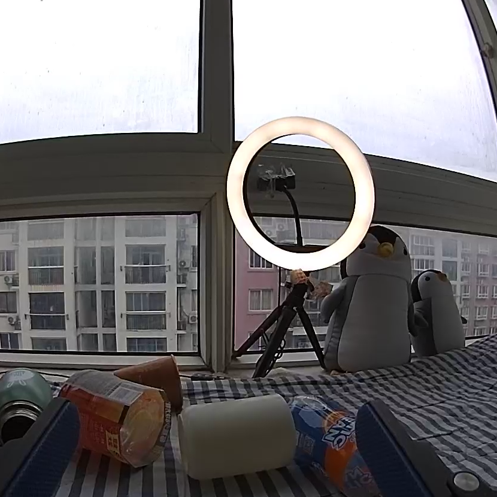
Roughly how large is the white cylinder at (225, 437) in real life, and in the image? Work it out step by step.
Physical size ≈ 10.4 cm
Edges: (179, 444), (295, 429)
Apparent size = √((295 - 179)² + (444 - 429)²) = 117 px
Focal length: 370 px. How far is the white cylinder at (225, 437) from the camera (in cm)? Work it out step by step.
Distance = focal length · physical size / apparent size = 370 · 10.4 / 117 = 32.9 cm
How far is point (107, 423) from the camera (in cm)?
31.2
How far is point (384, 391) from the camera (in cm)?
52.9
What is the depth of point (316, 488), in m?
0.290
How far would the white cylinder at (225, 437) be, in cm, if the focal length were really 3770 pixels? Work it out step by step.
Distance = focal length · physical size / apparent size = 3770 · 10.4 / 117 = 335.1 cm
